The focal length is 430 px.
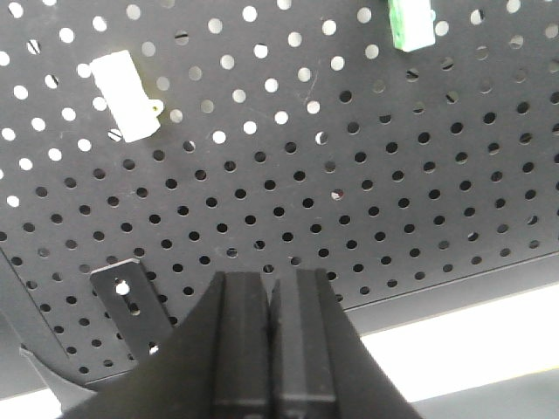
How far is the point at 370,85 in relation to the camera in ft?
0.650

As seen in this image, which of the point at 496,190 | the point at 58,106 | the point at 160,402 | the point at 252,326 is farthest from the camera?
the point at 496,190

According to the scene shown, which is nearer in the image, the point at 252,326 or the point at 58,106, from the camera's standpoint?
the point at 252,326

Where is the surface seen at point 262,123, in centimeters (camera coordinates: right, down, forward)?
(-0.4, -3.2, 20.3)

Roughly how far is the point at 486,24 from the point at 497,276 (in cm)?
13.5

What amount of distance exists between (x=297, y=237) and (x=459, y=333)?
111 millimetres

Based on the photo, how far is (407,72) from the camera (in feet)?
0.655

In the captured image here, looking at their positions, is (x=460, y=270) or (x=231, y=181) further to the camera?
(x=460, y=270)

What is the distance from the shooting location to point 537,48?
0.637ft

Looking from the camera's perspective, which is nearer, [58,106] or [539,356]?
[58,106]

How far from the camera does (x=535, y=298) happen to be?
0.809ft

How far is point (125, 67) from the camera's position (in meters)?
0.185

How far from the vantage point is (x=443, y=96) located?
0.201 meters

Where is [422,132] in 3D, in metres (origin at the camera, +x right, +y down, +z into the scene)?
(0.073, -0.028, 0.207)

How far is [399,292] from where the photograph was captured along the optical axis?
243mm

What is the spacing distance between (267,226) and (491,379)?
0.476 ft

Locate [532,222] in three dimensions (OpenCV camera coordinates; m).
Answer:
(0.139, 0.017, 0.230)

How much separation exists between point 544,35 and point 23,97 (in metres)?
0.236

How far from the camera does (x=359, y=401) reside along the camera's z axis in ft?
0.211

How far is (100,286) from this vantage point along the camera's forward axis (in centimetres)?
23.3

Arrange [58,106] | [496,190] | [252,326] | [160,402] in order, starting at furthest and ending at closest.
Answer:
[496,190], [58,106], [252,326], [160,402]

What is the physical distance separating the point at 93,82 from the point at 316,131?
4.10 inches

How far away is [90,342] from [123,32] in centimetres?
17.3
